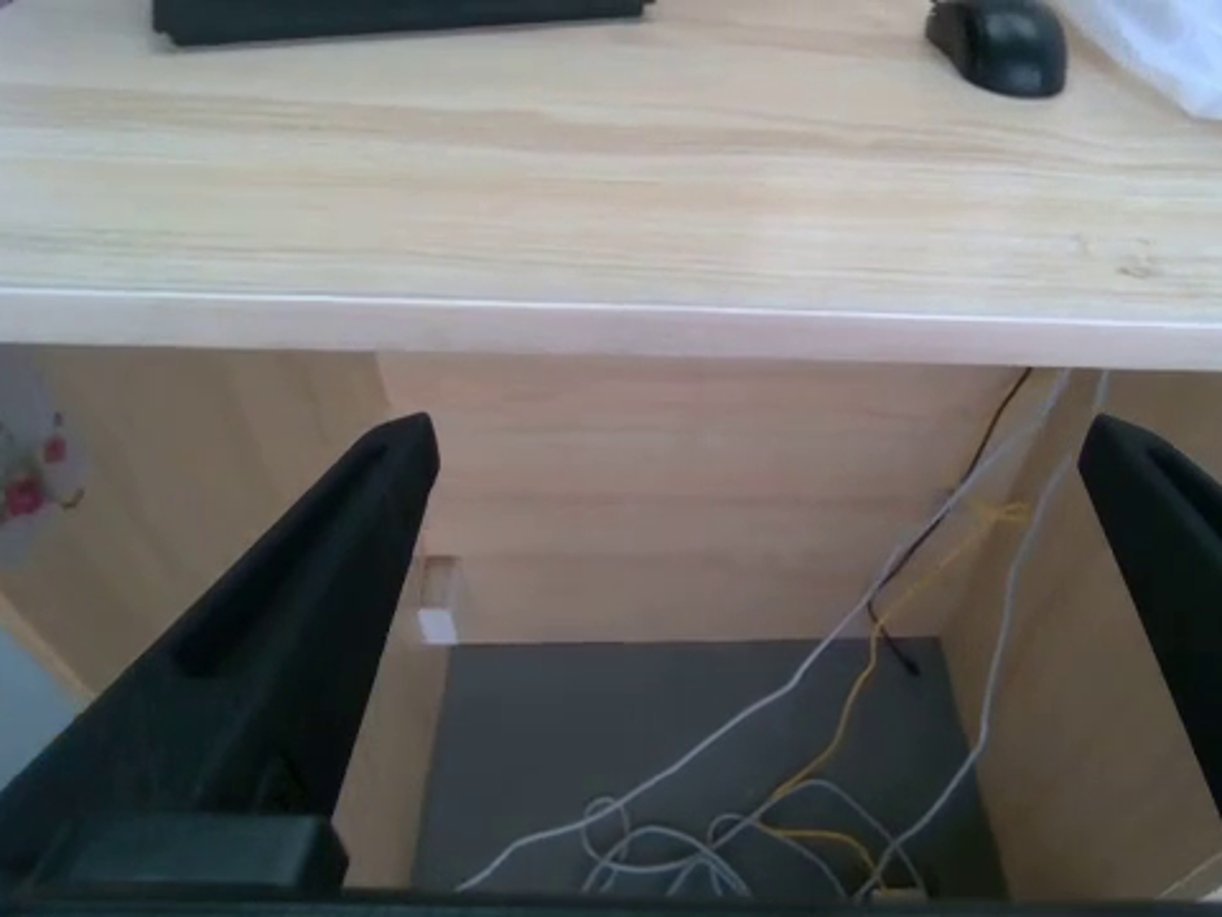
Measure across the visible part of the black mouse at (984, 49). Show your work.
True size ≈ 5.7 cm
Endpoints: (940, 49), (1065, 49)
Apparent size = 1065 − 940 = 125 px
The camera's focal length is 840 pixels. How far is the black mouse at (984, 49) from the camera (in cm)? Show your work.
Distance = focal length × true size / apparent size = 840 × 5.7 / 125 = 38.3 cm
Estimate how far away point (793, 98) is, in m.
0.341
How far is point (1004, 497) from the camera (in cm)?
104.0
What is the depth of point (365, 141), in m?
0.307
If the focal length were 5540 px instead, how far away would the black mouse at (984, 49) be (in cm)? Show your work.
Distance = focal length × true size / apparent size = 5540 × 5.7 / 125 = 252.6 cm
